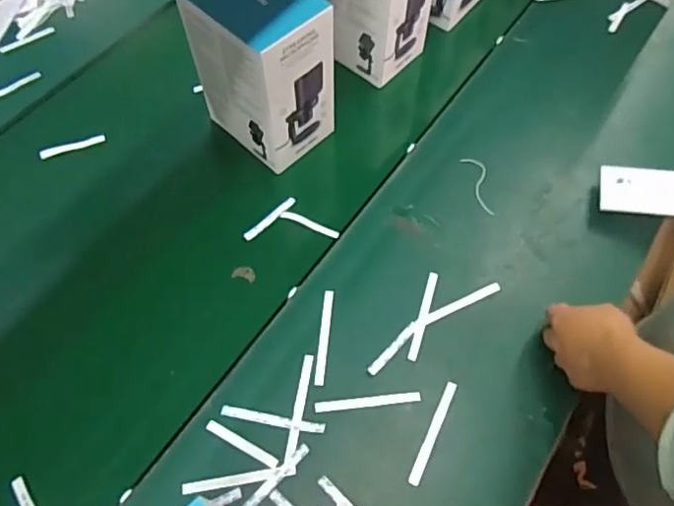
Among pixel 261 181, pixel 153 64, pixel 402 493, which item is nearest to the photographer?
pixel 402 493

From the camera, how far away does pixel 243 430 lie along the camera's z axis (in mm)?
650

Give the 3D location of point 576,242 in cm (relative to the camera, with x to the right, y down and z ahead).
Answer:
(31.9, -1.5, 75.8)

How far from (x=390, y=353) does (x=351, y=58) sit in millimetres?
453

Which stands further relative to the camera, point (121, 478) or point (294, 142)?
point (294, 142)

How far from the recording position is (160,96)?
904 millimetres

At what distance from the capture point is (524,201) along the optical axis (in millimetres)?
788

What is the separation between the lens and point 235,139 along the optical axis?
81.6 cm

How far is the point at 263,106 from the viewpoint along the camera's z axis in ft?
2.272

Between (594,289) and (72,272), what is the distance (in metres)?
0.663

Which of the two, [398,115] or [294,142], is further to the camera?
[398,115]

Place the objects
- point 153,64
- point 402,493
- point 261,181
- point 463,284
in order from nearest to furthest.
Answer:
point 402,493 < point 463,284 < point 261,181 < point 153,64

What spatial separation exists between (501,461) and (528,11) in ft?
2.431

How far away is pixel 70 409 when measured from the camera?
67.4 centimetres

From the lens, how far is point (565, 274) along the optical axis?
739mm

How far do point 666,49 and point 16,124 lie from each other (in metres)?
1.027

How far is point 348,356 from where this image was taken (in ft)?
2.254

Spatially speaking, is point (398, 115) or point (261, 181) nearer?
point (261, 181)

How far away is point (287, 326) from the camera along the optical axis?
705 millimetres

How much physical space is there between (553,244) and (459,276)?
139 mm

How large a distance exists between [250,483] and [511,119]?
61.3 centimetres

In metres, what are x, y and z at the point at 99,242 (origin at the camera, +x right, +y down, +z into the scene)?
(-0.293, -0.015, 0.731)

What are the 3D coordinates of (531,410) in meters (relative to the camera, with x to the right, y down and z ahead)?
(0.224, 0.178, 0.668)
